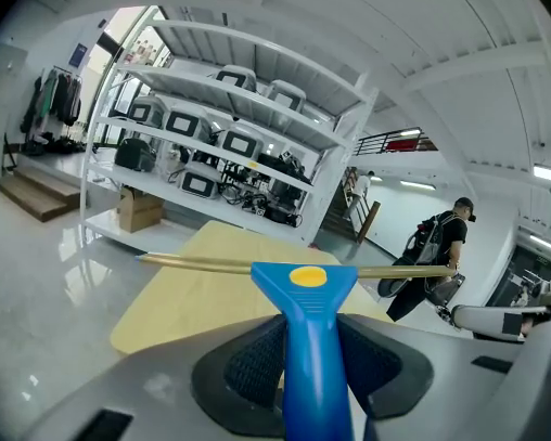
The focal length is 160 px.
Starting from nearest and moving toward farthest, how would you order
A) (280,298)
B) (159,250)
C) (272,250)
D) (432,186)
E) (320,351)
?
(320,351) → (280,298) → (272,250) → (159,250) → (432,186)

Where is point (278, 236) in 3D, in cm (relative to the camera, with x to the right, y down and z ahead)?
(1.9, 12.5, 127.0)

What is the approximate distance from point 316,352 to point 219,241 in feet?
1.683

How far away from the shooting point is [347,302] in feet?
1.316

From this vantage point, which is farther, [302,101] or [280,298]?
[302,101]

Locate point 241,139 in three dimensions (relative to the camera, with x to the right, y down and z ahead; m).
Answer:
(-0.270, -0.612, 1.206)

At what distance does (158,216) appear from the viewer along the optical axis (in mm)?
1528

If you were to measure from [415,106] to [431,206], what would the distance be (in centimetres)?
326.8

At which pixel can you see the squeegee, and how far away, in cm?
(310,371), 6.3 cm

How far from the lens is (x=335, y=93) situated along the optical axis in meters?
1.146

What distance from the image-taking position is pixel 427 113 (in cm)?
148.4

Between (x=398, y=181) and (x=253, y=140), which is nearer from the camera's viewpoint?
(x=253, y=140)

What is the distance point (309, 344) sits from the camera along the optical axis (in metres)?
0.073

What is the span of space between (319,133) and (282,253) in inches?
36.59

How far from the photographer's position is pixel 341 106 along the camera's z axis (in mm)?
1309

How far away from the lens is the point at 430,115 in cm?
149.5

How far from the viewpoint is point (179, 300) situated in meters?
0.259

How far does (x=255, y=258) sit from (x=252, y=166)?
0.761 meters
